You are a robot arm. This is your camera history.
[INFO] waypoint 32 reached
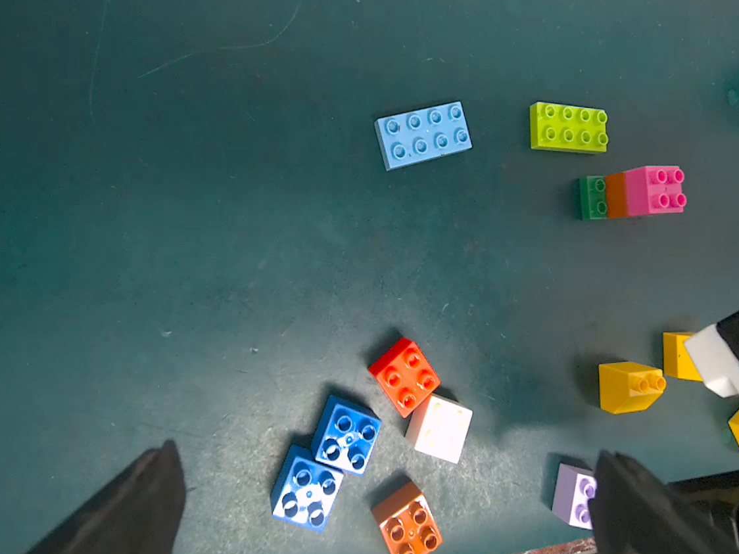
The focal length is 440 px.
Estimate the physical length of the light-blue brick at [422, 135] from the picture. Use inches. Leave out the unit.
2.5
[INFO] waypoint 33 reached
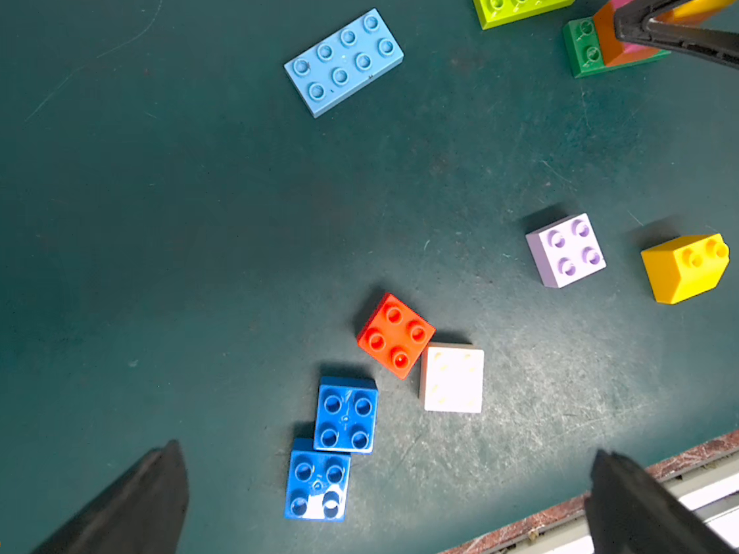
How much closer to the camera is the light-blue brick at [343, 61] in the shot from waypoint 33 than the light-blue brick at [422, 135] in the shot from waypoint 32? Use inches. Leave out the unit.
1.6
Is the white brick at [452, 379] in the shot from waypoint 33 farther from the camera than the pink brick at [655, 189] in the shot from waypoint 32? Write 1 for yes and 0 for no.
0
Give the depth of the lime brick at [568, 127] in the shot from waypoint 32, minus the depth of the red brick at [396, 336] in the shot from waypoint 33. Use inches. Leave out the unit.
3.6
